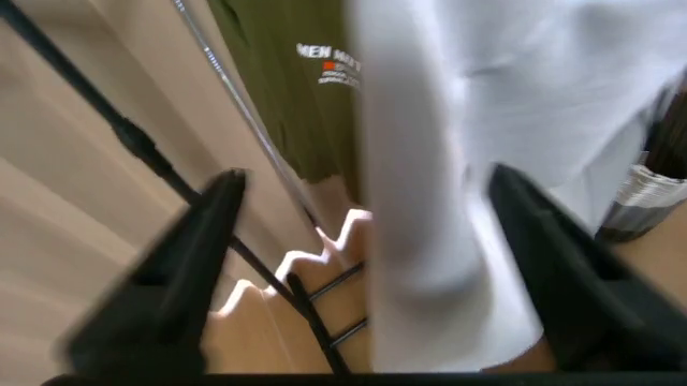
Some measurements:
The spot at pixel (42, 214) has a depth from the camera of 67 cm.
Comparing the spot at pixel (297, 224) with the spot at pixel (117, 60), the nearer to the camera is the spot at pixel (117, 60).
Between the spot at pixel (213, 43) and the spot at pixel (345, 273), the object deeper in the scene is the spot at pixel (345, 273).
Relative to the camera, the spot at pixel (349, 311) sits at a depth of 107 cm.
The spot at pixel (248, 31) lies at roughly 51 cm from the camera.
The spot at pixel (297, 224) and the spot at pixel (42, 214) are 58 cm apart.
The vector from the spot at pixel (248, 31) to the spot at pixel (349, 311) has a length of 84 cm.
